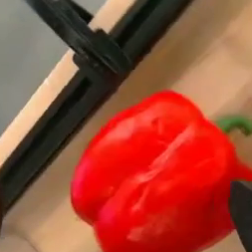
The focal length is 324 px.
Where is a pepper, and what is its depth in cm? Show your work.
Position in the image: (151, 182)
Opposite edges: (93, 231), (227, 134)
Span in the image = √((227 - 93)² + (231 - 134)²) = 165 px
Physical span ≈ 7.3 cm
Depth = focal length × physical span / span in the image = 324 × 7.3 / 165 = 14.3 cm
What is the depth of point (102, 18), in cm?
18.9
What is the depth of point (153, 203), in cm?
13.2
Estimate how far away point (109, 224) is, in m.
0.14
